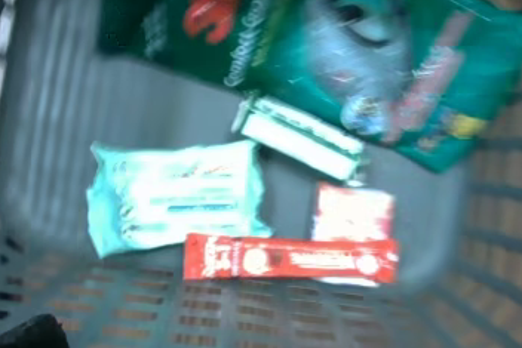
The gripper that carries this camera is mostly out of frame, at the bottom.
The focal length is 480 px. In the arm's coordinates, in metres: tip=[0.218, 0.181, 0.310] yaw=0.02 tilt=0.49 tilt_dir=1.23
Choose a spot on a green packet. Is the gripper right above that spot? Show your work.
Green packet: at (275, 9)
Spot straight below the gripper: (247, 216)
Gap right in the picture ≈ 0.017 m
Gap up in the picture ≈ 0.151 m
Picture right, in the arm's axes = (cos(yaw), sin(yaw)) = (cos(0.02), sin(0.02)) = (1.000, 0.020)
Picture up, in the arm's axes = (-sin(yaw), cos(yaw)) = (-0.020, 1.000)
Move = gap right × picture right + gap up × picture up = 0.017 × (1.000, 0.020) + 0.151 × (-0.020, 1.000) = (0.014, 0.151) m
Goal = tip + move = (0.218, 0.181) + (0.014, 0.151) = (0.232, 0.332) m
Distance to move = √(0.014² + 0.151²) = 0.152 m
Lined up (within 0.02 m)? 0.152 ≥ 0.02, so no
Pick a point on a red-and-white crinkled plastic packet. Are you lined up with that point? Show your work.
Red-and-white crinkled plastic packet: at (221, 256)
Spot straight below the gripper: (247, 216)
Gap right in the picture ≈ -0.019 m
Gap up in the picture ≈ -0.030 m
Picture right, in the arm's axes = (cos(yaw), sin(yaw)) = (cos(0.02), sin(0.02)) = (1.000, 0.020)
Picture up, in the arm's axes = (-sin(yaw), cos(yaw)) = (-0.020, 1.000)
Move = gap right × picture right + gap up × picture up = -0.019 × (1.000, 0.020) + (-0.030) × (-0.020, 1.000) = (-0.018, -0.030) m
Goal = tip + move = (0.218, 0.181) + (-0.018, -0.030) = (0.200, 0.151) m
Distance to move = √((-0.018)² + (-0.030)²) = 0.035 m
Lined up (within 0.02 m)? 0.035 ≥ 0.02, so no
